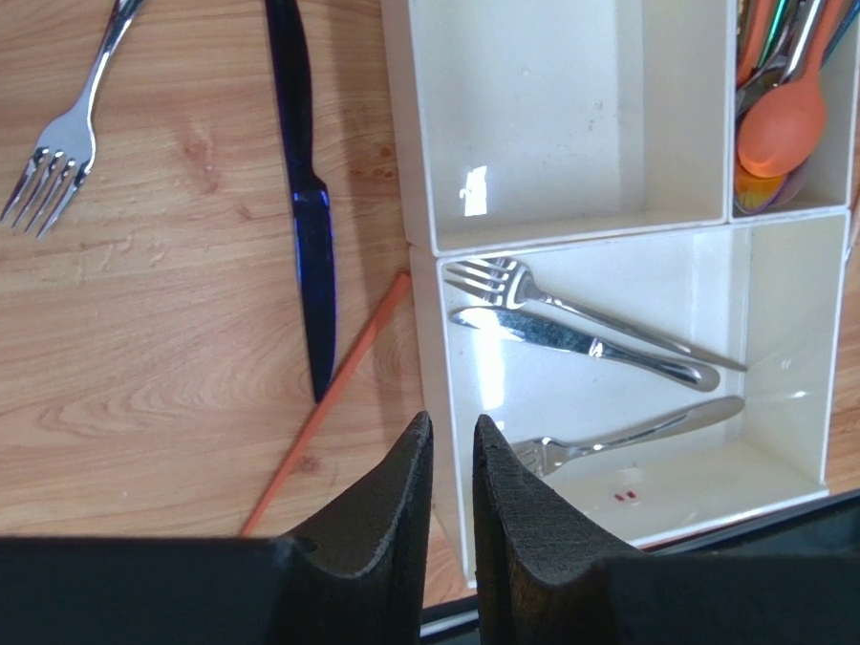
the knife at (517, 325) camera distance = 35.9 centimetres
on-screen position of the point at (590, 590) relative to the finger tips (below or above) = Below
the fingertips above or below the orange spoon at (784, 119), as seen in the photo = Below
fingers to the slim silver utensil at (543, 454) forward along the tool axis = 11.8 centimetres
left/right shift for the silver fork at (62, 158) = Left: 18.3 centimetres
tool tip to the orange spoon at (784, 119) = 25.0 centimetres
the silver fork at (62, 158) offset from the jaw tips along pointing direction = 16.8 centimetres
